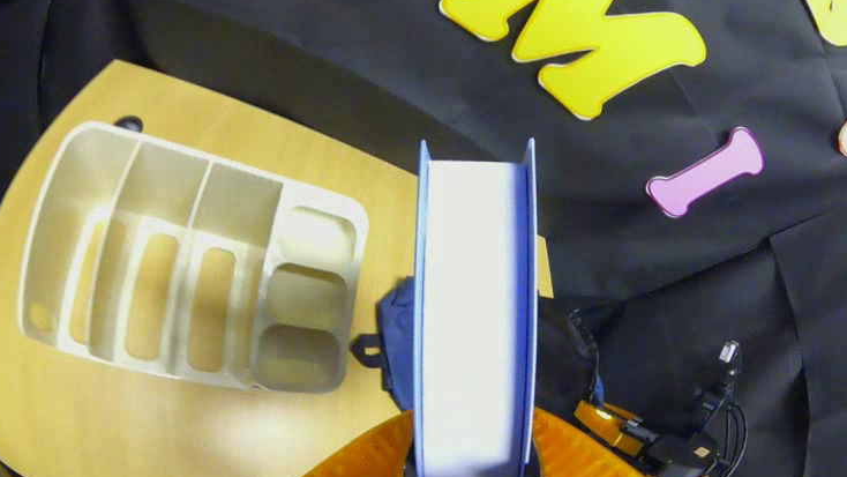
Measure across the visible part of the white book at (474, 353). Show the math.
True size ≈ 3.9 cm
Edges: (414, 353), (534, 353)
Size in the image = 534 - 414 = 120 px
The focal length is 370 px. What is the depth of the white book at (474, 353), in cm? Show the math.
Depth = focal length · true size / size in the image = 370 · 3.9 / 120 = 12.0 cm
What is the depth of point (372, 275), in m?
0.610
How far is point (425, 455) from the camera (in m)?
0.110
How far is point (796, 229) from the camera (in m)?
0.722
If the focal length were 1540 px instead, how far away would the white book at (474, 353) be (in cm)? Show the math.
Depth = focal length · true size / size in the image = 1540 · 3.9 / 120 = 50.0 cm
